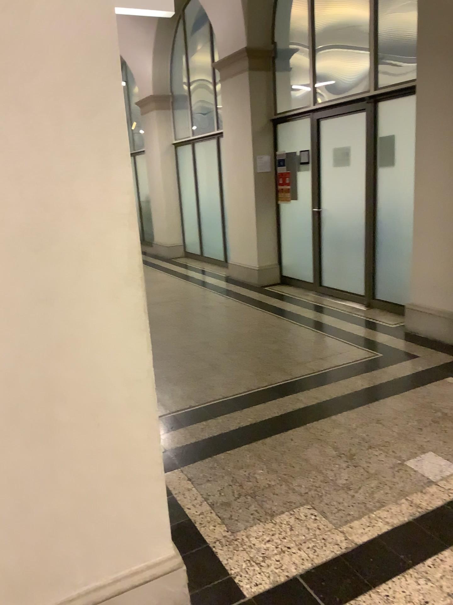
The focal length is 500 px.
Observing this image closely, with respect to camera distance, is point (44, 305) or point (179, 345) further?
point (179, 345)

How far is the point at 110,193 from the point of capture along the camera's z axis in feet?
4.65

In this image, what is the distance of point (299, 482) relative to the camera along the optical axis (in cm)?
249

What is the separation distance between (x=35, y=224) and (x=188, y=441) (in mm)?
1937

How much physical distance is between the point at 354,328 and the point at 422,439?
2.07m

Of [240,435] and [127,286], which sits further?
[240,435]

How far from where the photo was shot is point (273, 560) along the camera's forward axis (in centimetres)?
199

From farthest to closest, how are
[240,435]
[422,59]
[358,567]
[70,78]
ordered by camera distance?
[422,59], [240,435], [358,567], [70,78]

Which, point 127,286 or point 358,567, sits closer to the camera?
point 127,286

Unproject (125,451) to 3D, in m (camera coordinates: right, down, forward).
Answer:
(-0.32, 0.49, 1.58)

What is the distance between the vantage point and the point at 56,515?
1512mm

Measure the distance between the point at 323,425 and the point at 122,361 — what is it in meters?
1.85

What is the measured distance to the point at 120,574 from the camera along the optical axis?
164 centimetres

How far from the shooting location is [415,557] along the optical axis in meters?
1.95

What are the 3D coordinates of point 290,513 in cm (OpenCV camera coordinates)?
(29, 97, 226)

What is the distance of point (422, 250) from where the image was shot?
442 cm

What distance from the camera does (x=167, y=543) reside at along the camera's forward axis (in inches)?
67.1

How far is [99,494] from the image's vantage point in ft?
5.13

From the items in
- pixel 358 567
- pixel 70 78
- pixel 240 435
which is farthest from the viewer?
pixel 240 435

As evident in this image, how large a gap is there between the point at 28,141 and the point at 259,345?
3458 mm

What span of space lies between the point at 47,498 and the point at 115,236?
80 cm

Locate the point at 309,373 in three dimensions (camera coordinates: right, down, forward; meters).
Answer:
(0.64, 0.59, 3.83)

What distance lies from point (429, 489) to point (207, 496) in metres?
1.05
